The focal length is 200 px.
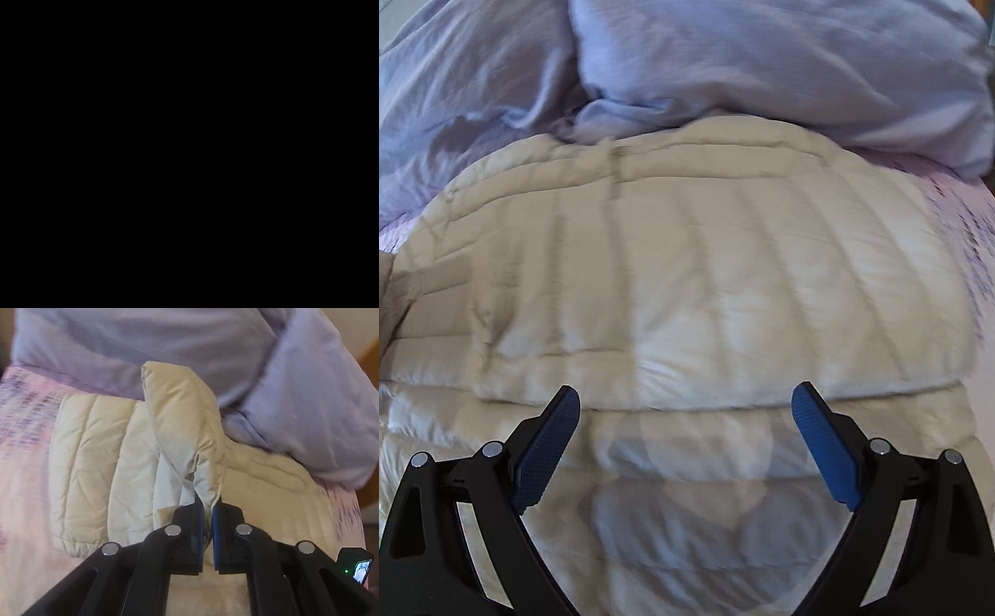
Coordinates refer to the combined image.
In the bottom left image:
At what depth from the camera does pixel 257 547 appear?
0.218 ft

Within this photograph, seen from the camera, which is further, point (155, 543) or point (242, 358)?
point (242, 358)

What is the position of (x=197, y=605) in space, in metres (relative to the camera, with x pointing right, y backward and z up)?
(0.006, -0.225, -0.196)

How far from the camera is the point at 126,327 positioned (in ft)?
0.873

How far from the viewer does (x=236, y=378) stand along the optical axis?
361 millimetres

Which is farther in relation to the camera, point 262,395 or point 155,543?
point 262,395

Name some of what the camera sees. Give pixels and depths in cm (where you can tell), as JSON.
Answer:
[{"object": "green light", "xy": [347, 571]}, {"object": "lavender duvet", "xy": [129, 312], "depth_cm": 24.8}, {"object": "cream quilted puffer jacket", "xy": [103, 456]}, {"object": "sleeve", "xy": [186, 424]}]

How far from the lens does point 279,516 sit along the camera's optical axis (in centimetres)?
38.6

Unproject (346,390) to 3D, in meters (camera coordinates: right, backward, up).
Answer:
(0.335, -0.316, 0.146)

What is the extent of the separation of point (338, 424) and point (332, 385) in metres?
0.102

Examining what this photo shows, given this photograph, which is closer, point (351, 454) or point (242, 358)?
point (242, 358)

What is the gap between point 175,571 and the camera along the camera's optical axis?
6.8 centimetres

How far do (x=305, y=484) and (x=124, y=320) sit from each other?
0.548 meters

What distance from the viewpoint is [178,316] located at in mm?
260

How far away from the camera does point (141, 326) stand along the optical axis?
266 mm

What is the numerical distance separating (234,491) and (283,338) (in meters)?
0.314

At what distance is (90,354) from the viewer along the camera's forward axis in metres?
0.303

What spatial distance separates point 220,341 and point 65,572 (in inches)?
16.90
